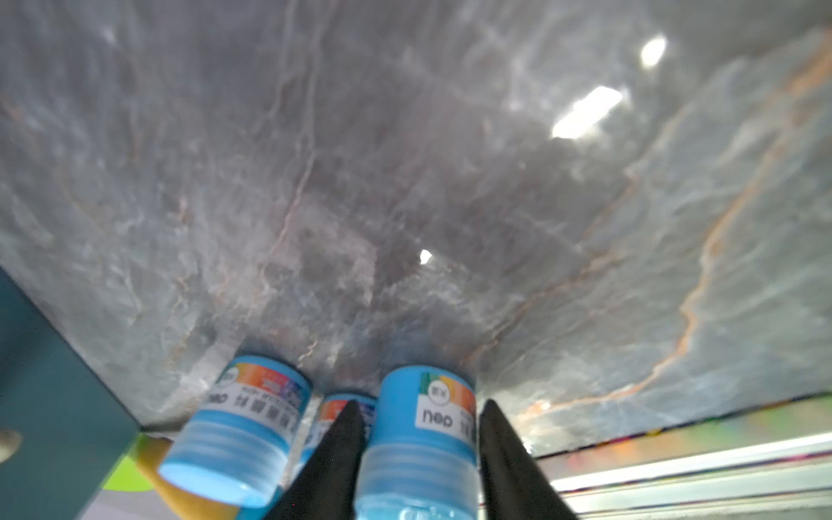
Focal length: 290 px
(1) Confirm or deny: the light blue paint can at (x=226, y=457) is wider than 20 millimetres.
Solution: yes
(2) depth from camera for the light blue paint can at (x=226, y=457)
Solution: 84 millimetres
